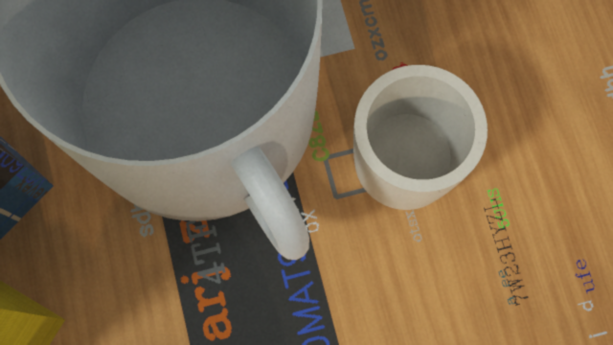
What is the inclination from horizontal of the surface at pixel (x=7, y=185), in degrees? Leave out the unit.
90
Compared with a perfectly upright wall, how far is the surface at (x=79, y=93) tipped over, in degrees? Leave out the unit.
4
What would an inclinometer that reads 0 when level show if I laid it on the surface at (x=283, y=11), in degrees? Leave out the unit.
88
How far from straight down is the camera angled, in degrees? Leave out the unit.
14
